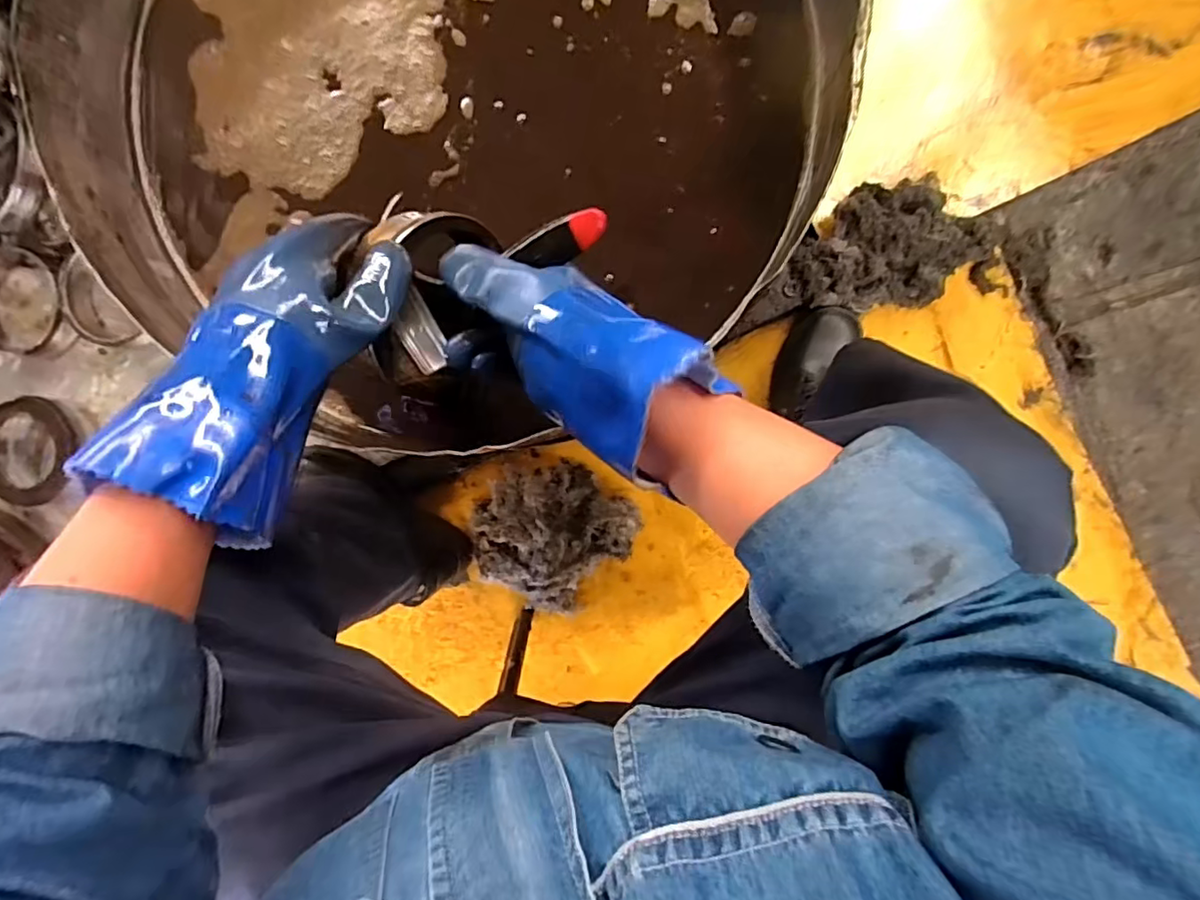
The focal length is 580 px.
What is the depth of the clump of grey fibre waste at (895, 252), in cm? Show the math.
Endpoints: (788, 262), (1002, 236)
True size ≈ 26.1 cm
Size in pixels = √((1002 − 788)² + (262 − 236)²) = 216 px
Depth = focal length × true size ÷ size in pixels = 580 × 26.1 ÷ 216 = 70.1 cm
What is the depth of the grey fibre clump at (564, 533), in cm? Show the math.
Endpoints: (501, 465), (628, 557)
True size ≈ 20.3 cm
Size in pixels = √((628 − 501)² + (557 − 465)²) = 157 px
Depth = focal length × true size ÷ size in pixels = 580 × 20.3 ÷ 157 = 75.0 cm
